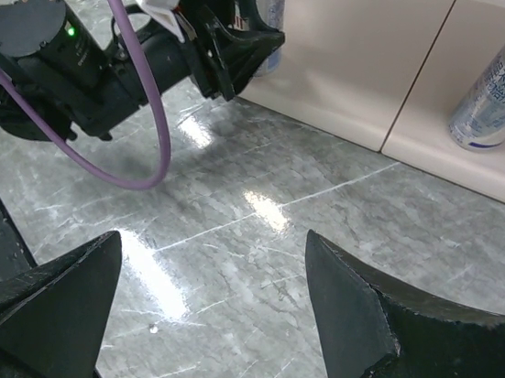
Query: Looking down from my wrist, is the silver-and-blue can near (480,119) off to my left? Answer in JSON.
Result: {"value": false}
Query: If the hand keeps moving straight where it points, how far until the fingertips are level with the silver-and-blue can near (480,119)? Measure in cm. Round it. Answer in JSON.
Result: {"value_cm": 16}
